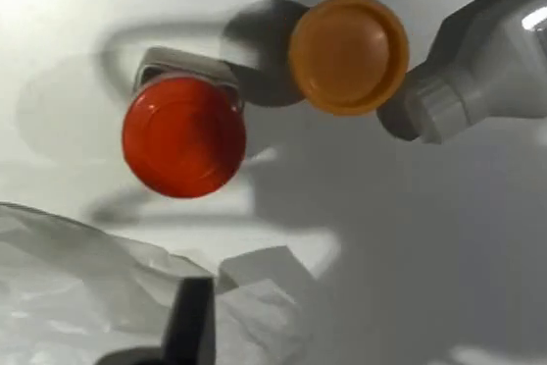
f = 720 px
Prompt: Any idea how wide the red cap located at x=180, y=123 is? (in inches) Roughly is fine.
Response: About 2 in

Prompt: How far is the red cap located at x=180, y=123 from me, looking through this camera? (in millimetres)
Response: About 266 mm

